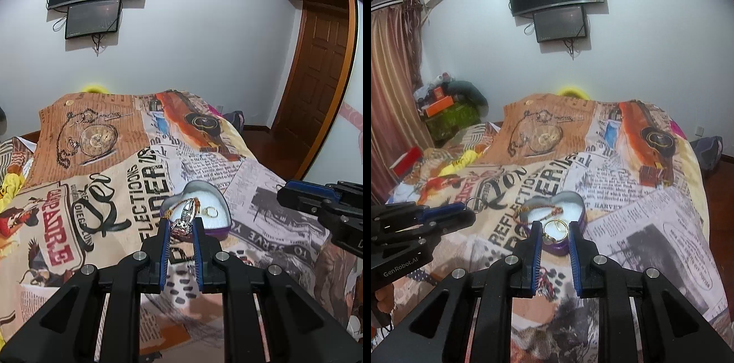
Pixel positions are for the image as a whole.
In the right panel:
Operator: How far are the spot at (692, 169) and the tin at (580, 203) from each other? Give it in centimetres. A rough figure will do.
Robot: 48 cm
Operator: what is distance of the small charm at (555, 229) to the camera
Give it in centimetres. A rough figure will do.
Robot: 24 cm
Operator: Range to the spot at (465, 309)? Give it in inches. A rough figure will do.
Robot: 2 in
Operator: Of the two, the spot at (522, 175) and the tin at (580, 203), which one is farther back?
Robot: the spot at (522, 175)
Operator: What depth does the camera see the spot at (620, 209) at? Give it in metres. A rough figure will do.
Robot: 0.27 m
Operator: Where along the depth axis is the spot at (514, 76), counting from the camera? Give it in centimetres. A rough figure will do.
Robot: 134 cm
